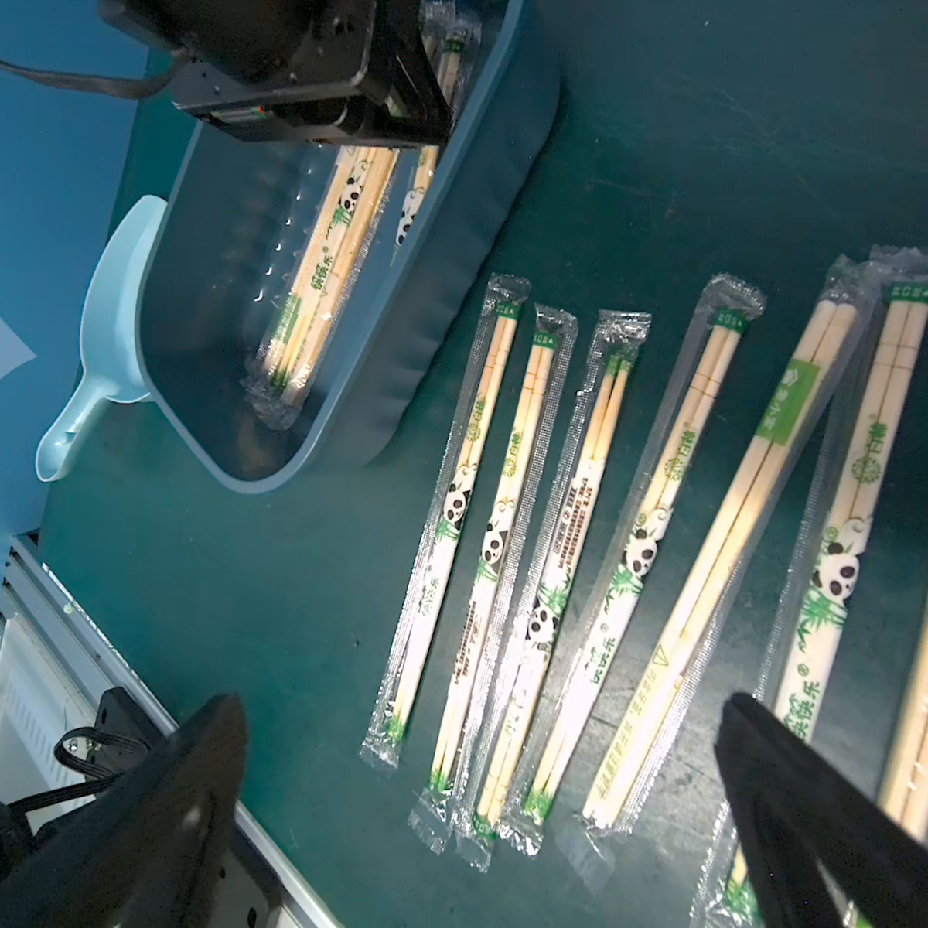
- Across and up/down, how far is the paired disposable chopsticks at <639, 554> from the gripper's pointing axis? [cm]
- 6.6 cm to the right; 3.8 cm down.
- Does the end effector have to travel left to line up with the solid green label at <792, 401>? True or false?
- False.
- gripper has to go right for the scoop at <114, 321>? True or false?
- False.
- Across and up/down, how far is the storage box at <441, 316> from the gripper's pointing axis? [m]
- 0.014 m to the left; 0.031 m up.
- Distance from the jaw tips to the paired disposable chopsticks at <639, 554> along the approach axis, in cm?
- 10.3 cm.
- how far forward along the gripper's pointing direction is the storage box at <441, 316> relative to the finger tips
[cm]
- 17.6 cm.
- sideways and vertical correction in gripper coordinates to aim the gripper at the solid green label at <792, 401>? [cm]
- 11.0 cm to the right; 2.0 cm up.
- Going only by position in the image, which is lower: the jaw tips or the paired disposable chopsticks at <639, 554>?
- The jaw tips.
